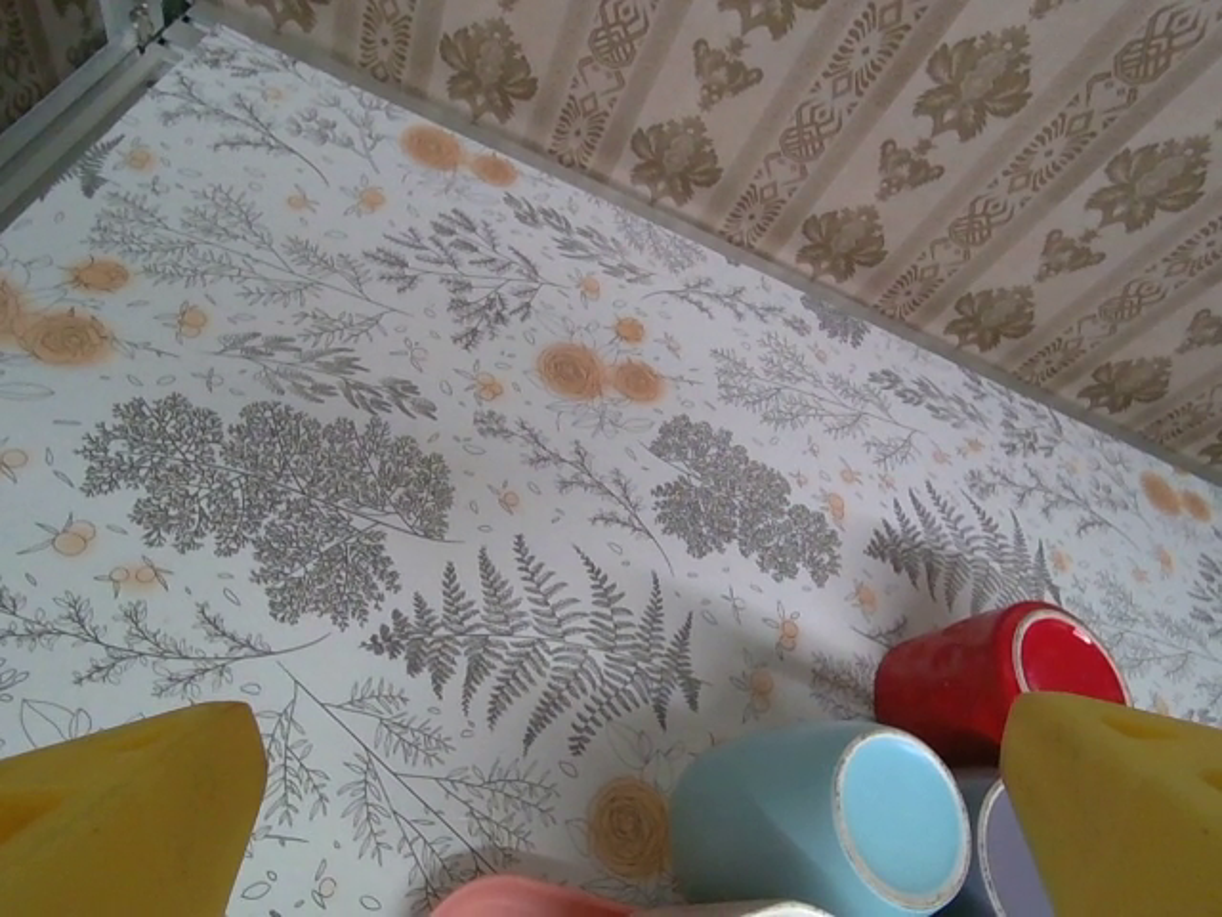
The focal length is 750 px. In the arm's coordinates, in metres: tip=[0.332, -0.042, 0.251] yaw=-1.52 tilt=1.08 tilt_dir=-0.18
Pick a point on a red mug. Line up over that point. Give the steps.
Red mug: at (993, 669)
Where the gripper would land: (384, 874)
Error right in the image ~ 0.244 m
Error up in the image ~ 0.079 m
Image right, in the arm's axes = (cos(yaw), sin(yaw)) = (cos(-1.52), sin(-1.52)) = (0.051, -0.999)
Image up, in the arm's axes = (-sin(yaw), cos(yaw)) = (0.999, 0.051)
Move = error right * image right + error up * image up = 0.244 * (0.051, -0.999) + 0.079 * (0.999, 0.051) = (0.091, -0.240) m
New position = tip + move = (0.332, -0.042) + (0.091, -0.240) = (0.423, -0.282) m
Distance to move = sqrt(0.091**2 + (-0.240)**2) = 0.257 m
Lined up to begin with (within 0.02 m)? 0.257 >= 0.02, so no
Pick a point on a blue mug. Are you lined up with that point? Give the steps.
Blue mug: at (821, 812)
Where the gripper would land: (384, 874)
Error right in the image ~ 0.127 m
Error up in the image ~ 0.014 m
Image right, in the arm's axes = (cos(yaw), sin(yaw)) = (cos(-1.52), sin(-1.52)) = (0.051, -0.999)
Image up, in the arm's axes = (-sin(yaw), cos(yaw)) = (0.999, 0.051)
Move = error right * image right + error up * image up = 0.127 * (0.051, -0.999) + 0.014 * (0.999, 0.051) = (0.020, -0.126) m
New position = tip + move = (0.332, -0.042) + (0.020, -0.126) = (0.352, -0.168) m
Distance to move = sqrt(0.020**2 + (-0.126)**2) = 0.128 m
Lined up (within 0.02 m)? 0.128 >= 0.02, so no
